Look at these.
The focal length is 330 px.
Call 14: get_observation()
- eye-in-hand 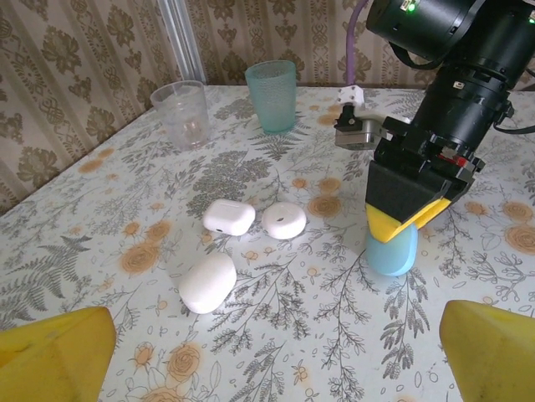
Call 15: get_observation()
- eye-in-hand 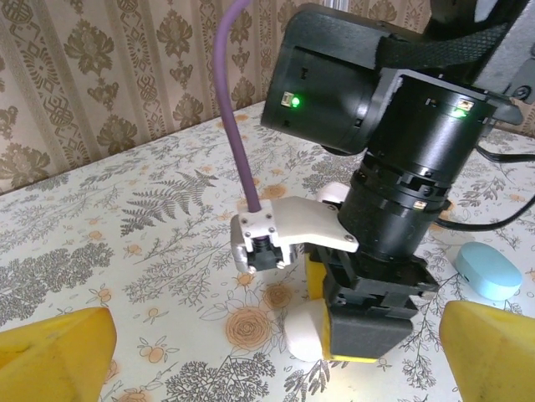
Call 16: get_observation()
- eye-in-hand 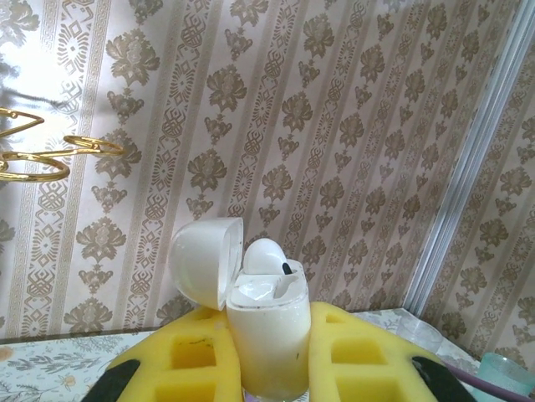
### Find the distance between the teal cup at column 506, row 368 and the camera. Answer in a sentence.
I'd estimate 58.4 cm.

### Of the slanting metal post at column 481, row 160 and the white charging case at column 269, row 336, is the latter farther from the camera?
no

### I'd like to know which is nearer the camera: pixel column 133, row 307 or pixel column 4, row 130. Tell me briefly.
Closer: pixel column 4, row 130

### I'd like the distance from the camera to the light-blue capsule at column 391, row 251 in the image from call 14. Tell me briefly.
Around 28.8 cm.

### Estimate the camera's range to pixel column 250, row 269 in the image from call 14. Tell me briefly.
Depth: 33.2 cm.

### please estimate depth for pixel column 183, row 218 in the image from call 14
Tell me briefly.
Estimated at 40.9 cm.

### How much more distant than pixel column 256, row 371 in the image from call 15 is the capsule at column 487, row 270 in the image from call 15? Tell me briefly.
Roughly 4.8 cm.

